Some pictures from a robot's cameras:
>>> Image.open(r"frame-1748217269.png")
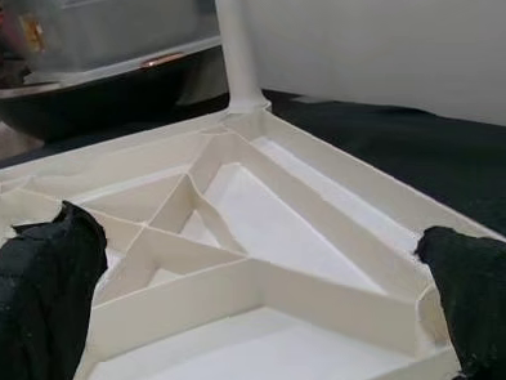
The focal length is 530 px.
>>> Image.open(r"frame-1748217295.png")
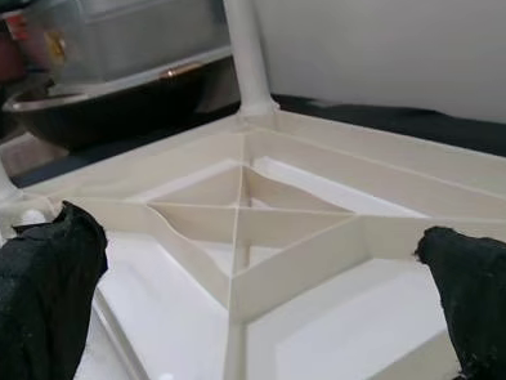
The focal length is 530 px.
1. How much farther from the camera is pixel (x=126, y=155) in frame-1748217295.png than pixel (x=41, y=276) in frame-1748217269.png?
50.4 centimetres
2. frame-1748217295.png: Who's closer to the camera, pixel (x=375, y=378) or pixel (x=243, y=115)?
pixel (x=375, y=378)
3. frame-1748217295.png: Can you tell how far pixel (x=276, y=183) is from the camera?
45.7 centimetres
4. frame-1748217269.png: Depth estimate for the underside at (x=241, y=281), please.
26.0 centimetres
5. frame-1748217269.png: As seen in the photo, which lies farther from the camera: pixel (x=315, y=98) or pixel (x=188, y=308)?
pixel (x=315, y=98)
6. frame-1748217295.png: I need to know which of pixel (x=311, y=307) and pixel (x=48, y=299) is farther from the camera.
pixel (x=311, y=307)
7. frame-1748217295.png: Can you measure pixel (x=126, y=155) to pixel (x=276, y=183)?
20.4 centimetres
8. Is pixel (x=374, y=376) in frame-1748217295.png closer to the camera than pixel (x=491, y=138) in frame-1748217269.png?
yes
